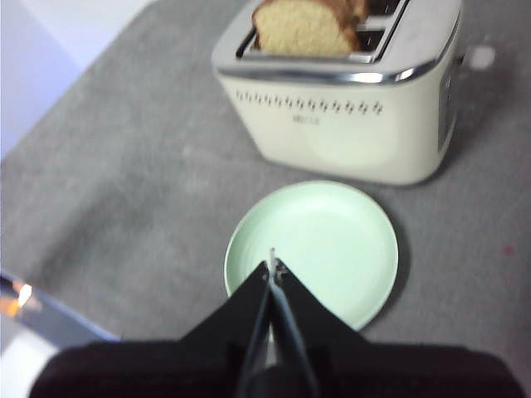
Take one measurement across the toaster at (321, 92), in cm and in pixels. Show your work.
Actual size ≈ 24.7 cm
Opposite edges: (226, 92), (457, 92)
Apparent size = 457 - 226 = 231 px
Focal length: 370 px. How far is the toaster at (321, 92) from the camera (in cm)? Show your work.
Depth = focal length × actual size / apparent size = 370 × 24.7 / 231 = 39.6 cm
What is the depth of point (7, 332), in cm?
52.7
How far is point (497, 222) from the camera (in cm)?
39.6
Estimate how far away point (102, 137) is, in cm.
71.0
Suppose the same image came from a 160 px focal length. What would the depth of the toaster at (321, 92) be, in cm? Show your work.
Depth = focal length × actual size / apparent size = 160 × 24.7 / 231 = 17.1 cm
